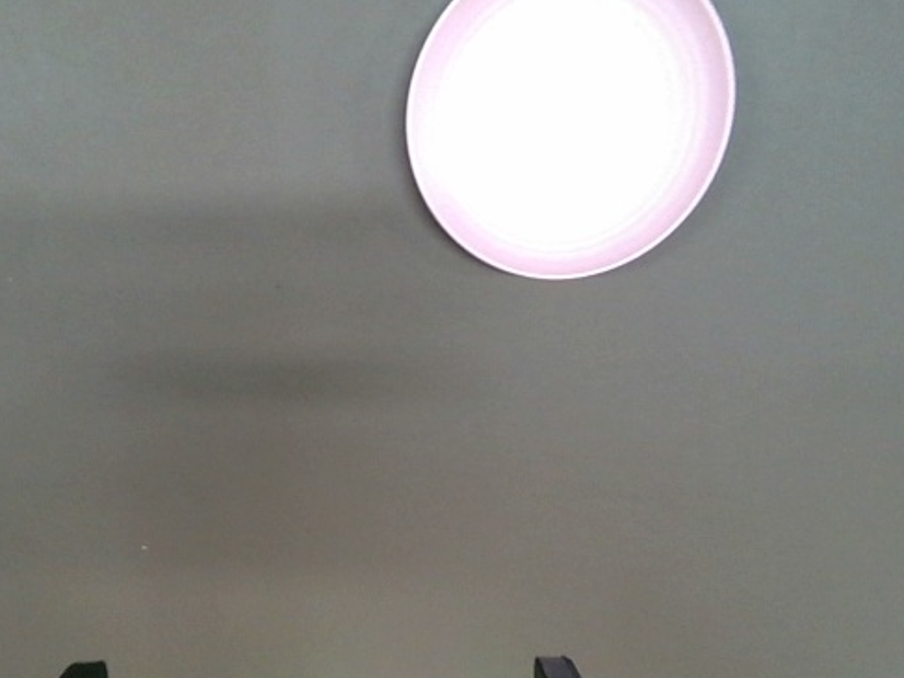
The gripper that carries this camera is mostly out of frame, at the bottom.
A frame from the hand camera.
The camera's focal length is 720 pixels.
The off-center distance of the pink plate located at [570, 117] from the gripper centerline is 140 mm right.
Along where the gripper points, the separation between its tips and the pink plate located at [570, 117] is 311 mm.
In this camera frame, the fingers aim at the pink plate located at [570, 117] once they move up.
